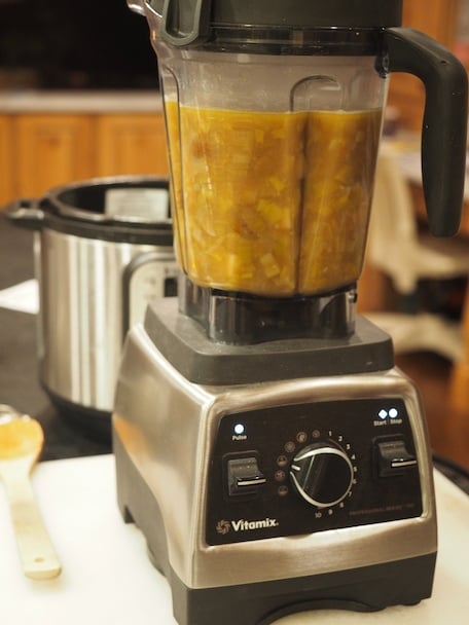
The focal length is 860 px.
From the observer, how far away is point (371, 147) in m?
0.68

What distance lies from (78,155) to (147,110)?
40 cm

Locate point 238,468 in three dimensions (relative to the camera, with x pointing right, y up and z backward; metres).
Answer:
(0.00, -0.11, -0.64)

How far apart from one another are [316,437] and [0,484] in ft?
1.24

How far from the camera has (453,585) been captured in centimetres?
75

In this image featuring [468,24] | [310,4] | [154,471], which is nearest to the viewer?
[310,4]

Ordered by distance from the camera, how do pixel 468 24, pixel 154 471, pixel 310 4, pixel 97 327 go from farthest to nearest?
1. pixel 468 24
2. pixel 97 327
3. pixel 154 471
4. pixel 310 4

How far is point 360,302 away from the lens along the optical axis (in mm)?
3898

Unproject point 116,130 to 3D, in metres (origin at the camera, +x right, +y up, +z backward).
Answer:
(-0.57, 0.88, -4.15)

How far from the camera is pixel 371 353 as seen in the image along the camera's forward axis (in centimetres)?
69

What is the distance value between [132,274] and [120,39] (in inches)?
155

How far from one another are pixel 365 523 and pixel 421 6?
3.95 metres

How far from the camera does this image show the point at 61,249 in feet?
3.16

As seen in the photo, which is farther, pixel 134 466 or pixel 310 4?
pixel 134 466

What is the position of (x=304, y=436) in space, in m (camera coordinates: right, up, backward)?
(0.05, -0.09, -0.66)

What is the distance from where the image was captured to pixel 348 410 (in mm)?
669

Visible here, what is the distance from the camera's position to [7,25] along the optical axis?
441cm

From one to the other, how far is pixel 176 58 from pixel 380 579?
0.45m

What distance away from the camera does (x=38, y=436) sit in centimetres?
94

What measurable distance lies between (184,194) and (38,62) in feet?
13.3

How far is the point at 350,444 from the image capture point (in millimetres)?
669

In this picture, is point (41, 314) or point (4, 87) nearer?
point (41, 314)
